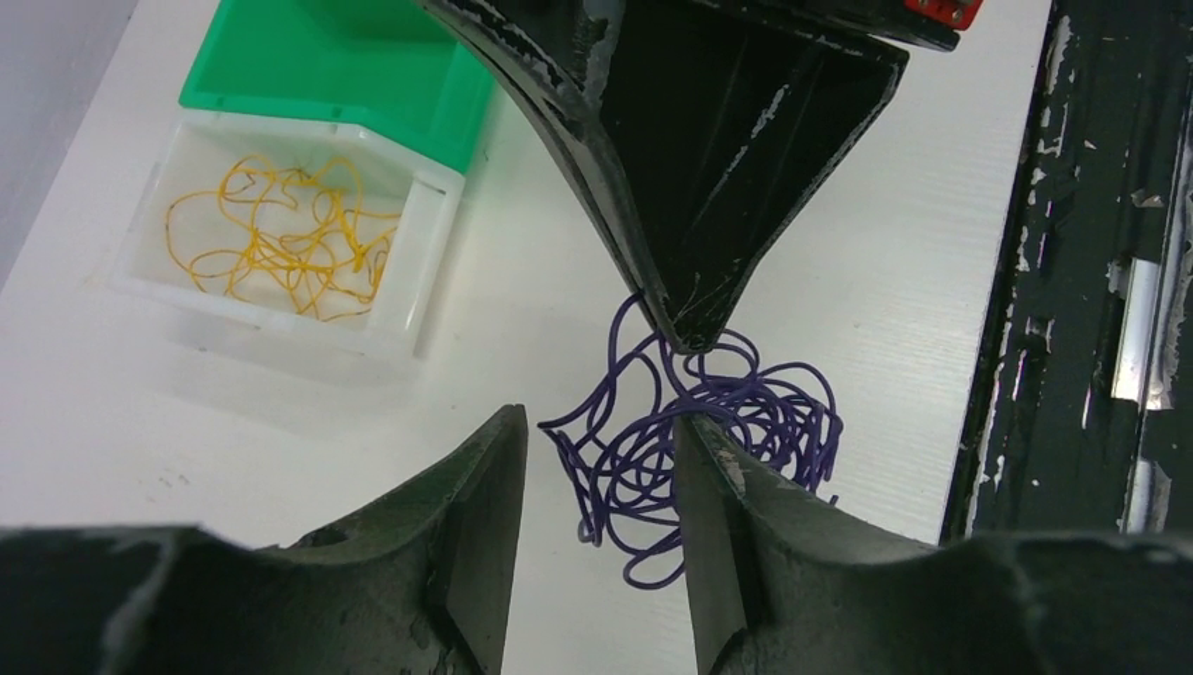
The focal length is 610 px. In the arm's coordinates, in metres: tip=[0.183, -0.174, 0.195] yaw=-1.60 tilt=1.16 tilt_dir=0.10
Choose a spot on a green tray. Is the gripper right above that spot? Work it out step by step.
Green tray: pixel (353, 62)
Where the gripper would land: (702, 459)
Gap right in the picture ~ -0.243 m
Gap up in the picture ~ 0.294 m
Picture right, in the arm's axes = (cos(yaw), sin(yaw)) = (cos(-1.60), sin(-1.60)) = (-0.029, -1.000)
Picture up, in the arm's axes = (-sin(yaw), cos(yaw)) = (1.000, -0.029)
Move = gap right * picture right + gap up * picture up = -0.243 * (-0.029, -1.000) + 0.294 * (1.000, -0.029) = (0.301, 0.234) m
New position = tip + move = (0.183, -0.174) + (0.301, 0.234) = (0.484, 0.060) m
Length of the move = sqrt(0.301**2 + 0.234**2) = 0.381 m
Lined up (within 0.02 m)? 0.381 >= 0.02, so no
